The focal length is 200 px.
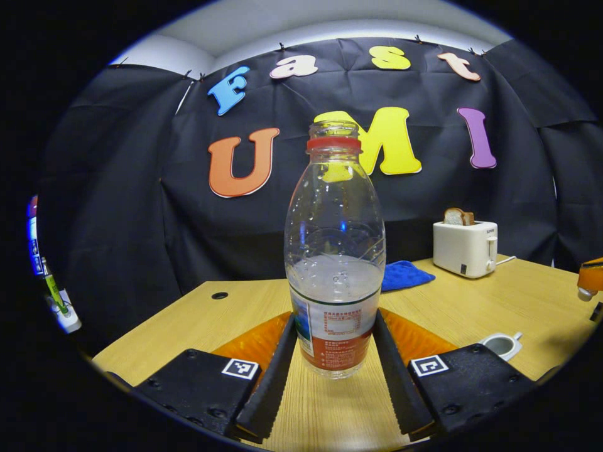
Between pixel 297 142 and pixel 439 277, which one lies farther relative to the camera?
pixel 297 142

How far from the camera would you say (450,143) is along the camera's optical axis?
48.9 centimetres

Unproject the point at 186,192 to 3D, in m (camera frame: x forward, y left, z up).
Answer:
(0.700, 0.473, 0.151)

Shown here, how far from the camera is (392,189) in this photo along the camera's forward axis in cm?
56.0

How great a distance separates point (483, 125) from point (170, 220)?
135.4 cm

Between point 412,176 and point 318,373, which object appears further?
point 412,176

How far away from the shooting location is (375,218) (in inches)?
3.96

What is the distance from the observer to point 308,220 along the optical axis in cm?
10.2

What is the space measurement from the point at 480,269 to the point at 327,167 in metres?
0.501

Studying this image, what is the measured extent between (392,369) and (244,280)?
2.193 feet

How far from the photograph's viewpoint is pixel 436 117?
1.628ft

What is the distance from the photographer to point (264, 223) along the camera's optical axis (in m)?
0.645

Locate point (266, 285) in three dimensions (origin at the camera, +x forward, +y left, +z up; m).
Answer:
(0.602, 0.118, -0.214)

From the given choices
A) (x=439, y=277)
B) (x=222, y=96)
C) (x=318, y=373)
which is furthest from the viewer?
(x=222, y=96)

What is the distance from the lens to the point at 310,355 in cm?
12.2

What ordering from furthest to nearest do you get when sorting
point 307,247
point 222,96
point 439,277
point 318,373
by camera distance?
1. point 222,96
2. point 439,277
3. point 318,373
4. point 307,247

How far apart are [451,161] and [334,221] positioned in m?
0.675

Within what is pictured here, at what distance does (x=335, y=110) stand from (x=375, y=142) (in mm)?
206

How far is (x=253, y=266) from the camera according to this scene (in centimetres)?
68.1

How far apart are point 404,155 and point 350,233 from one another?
603 mm

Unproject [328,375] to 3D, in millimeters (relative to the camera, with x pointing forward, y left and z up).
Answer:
(122, -15, -143)

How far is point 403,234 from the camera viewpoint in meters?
0.564

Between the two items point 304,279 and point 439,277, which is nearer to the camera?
point 304,279
